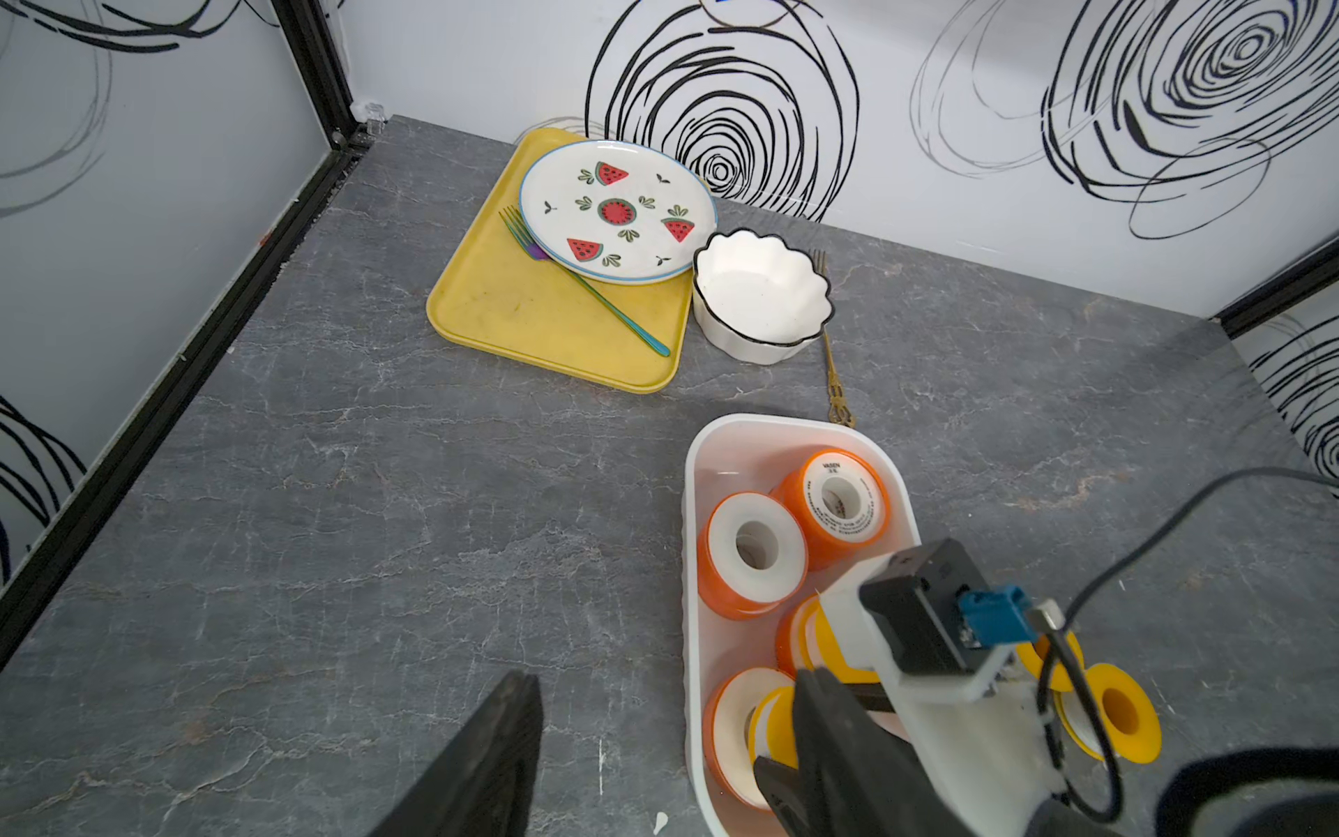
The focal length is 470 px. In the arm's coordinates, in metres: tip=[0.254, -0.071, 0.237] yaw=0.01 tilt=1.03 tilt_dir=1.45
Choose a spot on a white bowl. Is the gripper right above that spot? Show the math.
White bowl: at (764, 312)
Where the gripper would land: (586, 713)
Offset right in the picture ≈ 0.151 m
Offset up in the picture ≈ 0.332 m
Picture right, in the arm's axes = (cos(yaw), sin(yaw)) = (cos(0.01), sin(0.01)) = (1.000, 0.010)
Picture up, in the arm's axes = (-sin(yaw), cos(yaw)) = (-0.010, 1.000)
Move = offset right · picture right + offset up · picture up = 0.151 · (1.000, 0.010) + 0.332 · (-0.010, 1.000) = (0.148, 0.334) m
Target = tip + move = (0.254, -0.071) + (0.148, 0.334) = (0.402, 0.263) m
Distance to move = √(0.148² + 0.334²) = 0.365 m
Lined up (within 0.02 m)? 0.365 ≥ 0.02, so no
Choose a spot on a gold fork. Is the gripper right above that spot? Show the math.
Gold fork: at (839, 408)
Where the gripper would land: (586, 713)
Offset right in the picture ≈ 0.218 m
Offset up in the picture ≈ 0.236 m
Picture right, in the arm's axes = (cos(yaw), sin(yaw)) = (cos(0.01), sin(0.01)) = (1.000, 0.010)
Picture up, in the arm's axes = (-sin(yaw), cos(yaw)) = (-0.010, 1.000)
Move = offset right · picture right + offset up · picture up = 0.218 · (1.000, 0.010) + 0.236 · (-0.010, 1.000) = (0.216, 0.238) m
Target = tip + move = (0.254, -0.071) + (0.216, 0.238) = (0.470, 0.167) m
Distance to move = √(0.216² + 0.238²) = 0.321 m
Lined up (within 0.02 m)? 0.321 ≥ 0.02, so no
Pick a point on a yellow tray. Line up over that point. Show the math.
Yellow tray: at (509, 306)
Where the gripper would land: (586, 713)
Offset right in the picture ≈ -0.096 m
Offset up in the picture ≈ 0.301 m
Picture right, in the arm's axes = (cos(yaw), sin(yaw)) = (cos(0.01), sin(0.01)) = (1.000, 0.010)
Picture up, in the arm's axes = (-sin(yaw), cos(yaw)) = (-0.010, 1.000)
Move = offset right · picture right + offset up · picture up = -0.096 · (1.000, 0.010) + 0.301 · (-0.010, 1.000) = (-0.099, 0.300) m
Target = tip + move = (0.254, -0.071) + (-0.099, 0.300) = (0.155, 0.229) m
Distance to move = √((-0.099)² + 0.300²) = 0.316 m
Already lined up (within 0.02 m)? 0.316 ≥ 0.02, so no
